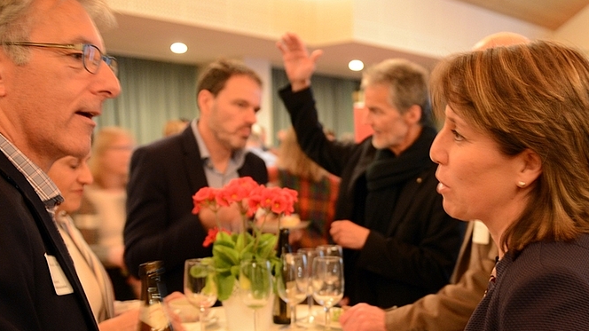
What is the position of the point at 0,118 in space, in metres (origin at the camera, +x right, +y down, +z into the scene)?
(-0.51, -0.08, 1.07)

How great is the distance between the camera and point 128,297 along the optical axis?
3.37 metres

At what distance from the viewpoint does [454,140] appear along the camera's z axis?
116cm

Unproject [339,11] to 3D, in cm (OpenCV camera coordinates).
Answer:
(53, -184, 756)

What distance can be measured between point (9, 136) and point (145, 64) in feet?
25.3

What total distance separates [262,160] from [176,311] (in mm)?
1168

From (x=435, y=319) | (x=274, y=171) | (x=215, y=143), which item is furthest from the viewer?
(x=274, y=171)

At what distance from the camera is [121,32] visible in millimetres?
6697

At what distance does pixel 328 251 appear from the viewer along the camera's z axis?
2114 mm

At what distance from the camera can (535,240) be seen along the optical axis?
103cm

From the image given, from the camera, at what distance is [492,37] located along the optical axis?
6.39ft

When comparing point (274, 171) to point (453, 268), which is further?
point (274, 171)

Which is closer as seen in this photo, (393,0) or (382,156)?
(382,156)

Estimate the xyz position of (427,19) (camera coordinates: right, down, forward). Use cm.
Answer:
(179, -198, 860)

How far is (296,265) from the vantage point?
197 cm

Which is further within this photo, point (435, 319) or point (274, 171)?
point (274, 171)

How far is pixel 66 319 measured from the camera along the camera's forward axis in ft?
3.28

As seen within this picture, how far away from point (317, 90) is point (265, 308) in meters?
8.87

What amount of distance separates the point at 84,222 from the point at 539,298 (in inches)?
121

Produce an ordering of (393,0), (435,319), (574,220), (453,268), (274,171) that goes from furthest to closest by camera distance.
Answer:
(393,0) → (274,171) → (453,268) → (435,319) → (574,220)

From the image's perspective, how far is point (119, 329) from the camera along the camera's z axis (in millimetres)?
1845

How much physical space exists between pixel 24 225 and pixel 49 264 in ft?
0.29

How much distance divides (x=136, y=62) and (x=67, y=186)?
6578 millimetres
